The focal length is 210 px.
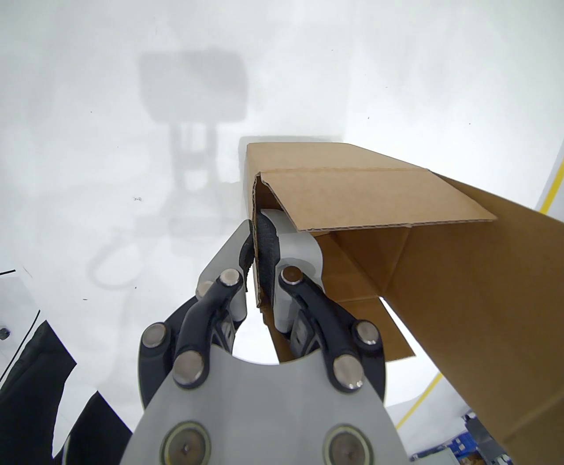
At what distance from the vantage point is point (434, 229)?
88mm

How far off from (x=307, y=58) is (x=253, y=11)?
0.04m

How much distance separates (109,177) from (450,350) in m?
0.23

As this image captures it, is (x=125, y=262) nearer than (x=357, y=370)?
No

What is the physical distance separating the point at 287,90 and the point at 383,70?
0.08 m

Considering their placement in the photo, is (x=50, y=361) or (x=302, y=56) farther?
(x=50, y=361)

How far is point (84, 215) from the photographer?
169 mm

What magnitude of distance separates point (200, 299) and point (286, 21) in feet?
0.57

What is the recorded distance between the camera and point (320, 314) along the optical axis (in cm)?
7.0

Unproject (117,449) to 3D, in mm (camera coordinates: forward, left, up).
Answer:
(519, 416, -611)

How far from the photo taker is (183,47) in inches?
5.14

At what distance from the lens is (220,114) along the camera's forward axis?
0.15 meters

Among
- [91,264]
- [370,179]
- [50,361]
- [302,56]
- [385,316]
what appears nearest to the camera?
[370,179]

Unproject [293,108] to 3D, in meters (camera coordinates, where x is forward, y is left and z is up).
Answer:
(0.156, -0.016, 0.088)

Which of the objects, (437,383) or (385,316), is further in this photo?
(437,383)

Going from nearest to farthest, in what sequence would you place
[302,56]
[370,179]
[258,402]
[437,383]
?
[258,402] < [370,179] < [302,56] < [437,383]

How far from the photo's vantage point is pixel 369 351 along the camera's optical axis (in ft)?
0.21

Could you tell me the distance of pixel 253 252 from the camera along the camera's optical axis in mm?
111

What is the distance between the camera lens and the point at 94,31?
0.391 feet

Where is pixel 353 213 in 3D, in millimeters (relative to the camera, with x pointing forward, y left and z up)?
(62, -24, 4)

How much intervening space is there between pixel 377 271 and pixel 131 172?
189mm

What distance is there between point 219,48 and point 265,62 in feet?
0.10

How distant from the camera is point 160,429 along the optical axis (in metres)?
0.04
